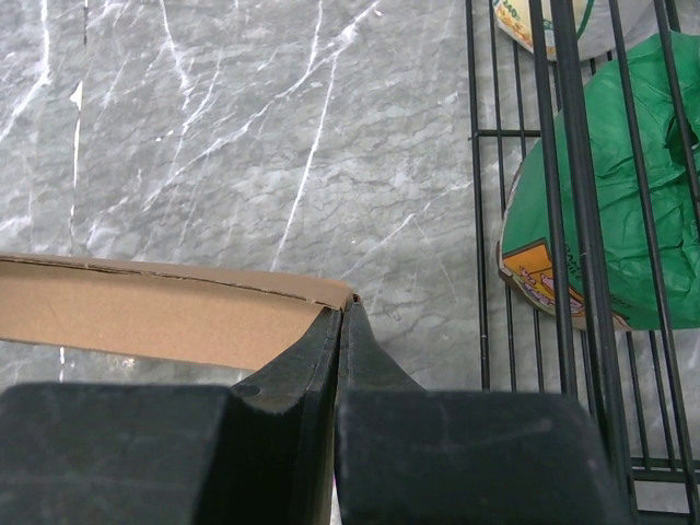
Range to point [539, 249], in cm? Depth: 20.3 cm.
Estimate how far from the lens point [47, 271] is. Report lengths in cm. 16.4 cm or so.
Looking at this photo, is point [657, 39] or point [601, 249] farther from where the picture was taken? Point [657, 39] is more distant.
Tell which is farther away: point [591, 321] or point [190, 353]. I'd go with point [190, 353].
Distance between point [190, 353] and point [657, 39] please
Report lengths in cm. Somewhere around 22.7 cm.
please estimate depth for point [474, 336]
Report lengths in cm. 27.7 cm.
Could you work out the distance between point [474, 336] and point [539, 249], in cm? roughly 9.2 cm
